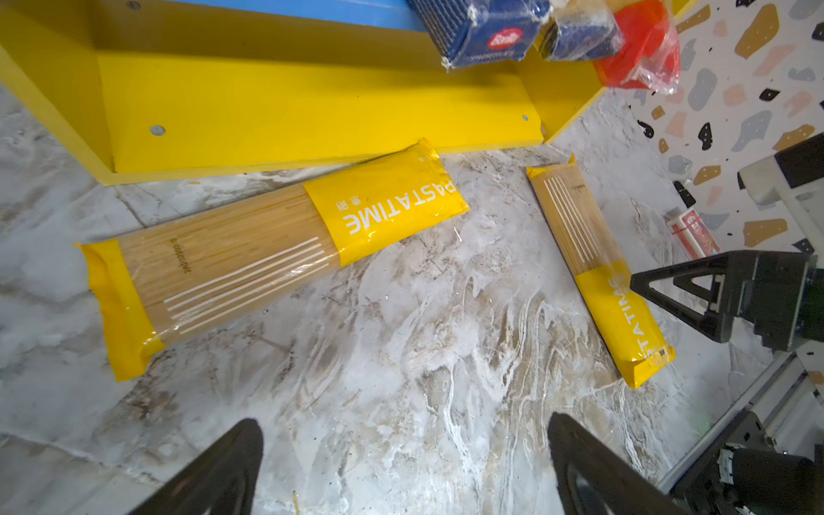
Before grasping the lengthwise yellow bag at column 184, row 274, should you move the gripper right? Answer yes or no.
No

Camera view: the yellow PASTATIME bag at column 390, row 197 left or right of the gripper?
With the gripper as reference, the yellow PASTATIME bag at column 390, row 197 sits to the left.

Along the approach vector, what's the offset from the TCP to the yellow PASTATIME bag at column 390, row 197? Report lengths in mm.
The along-axis distance from the fingertips to the yellow PASTATIME bag at column 390, row 197 works out to 206 mm.

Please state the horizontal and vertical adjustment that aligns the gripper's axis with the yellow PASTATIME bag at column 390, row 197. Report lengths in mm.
The sideways and vertical offset from the gripper's axis to the yellow PASTATIME bag at column 390, row 197 is 11 mm to the left and 25 mm up.

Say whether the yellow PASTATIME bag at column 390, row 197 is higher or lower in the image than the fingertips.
The yellow PASTATIME bag at column 390, row 197 is higher in the image.

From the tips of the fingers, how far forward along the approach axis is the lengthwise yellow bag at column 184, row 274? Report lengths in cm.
The forward offset of the lengthwise yellow bag at column 184, row 274 from the gripper's fingertips along the gripper's pointing direction is 11.7 cm.

